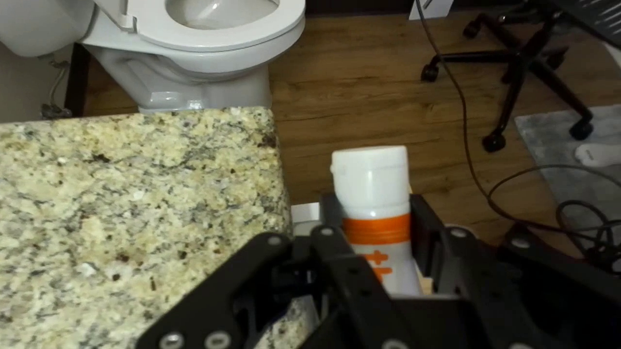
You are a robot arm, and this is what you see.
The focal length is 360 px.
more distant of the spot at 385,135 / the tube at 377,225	spot at 385,135
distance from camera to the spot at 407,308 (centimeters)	9.2
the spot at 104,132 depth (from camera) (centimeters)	24.4
